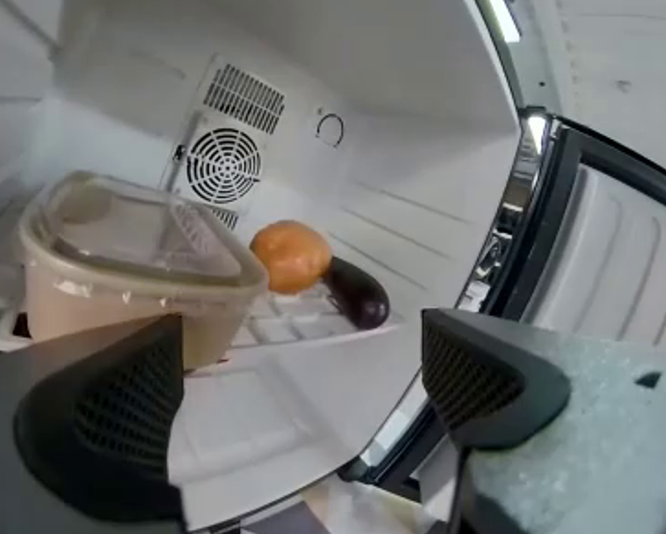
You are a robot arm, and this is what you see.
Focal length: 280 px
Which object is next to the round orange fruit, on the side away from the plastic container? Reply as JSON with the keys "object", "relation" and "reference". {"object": "eggplant", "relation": "next to", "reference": "orange fruit"}
Depth reading at the orange fruit seen at <292, 255> in mm? A rough figure will do. The orange fruit seen at <292, 255> is at a depth of 231 millimetres.
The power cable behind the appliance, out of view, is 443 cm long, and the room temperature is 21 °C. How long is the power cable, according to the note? The power cable is 443 cm long.
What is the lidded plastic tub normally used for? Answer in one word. Storage
The surface at <417, 171> further away than the surface at <553, 281>? Yes or no? yes
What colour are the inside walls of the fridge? White
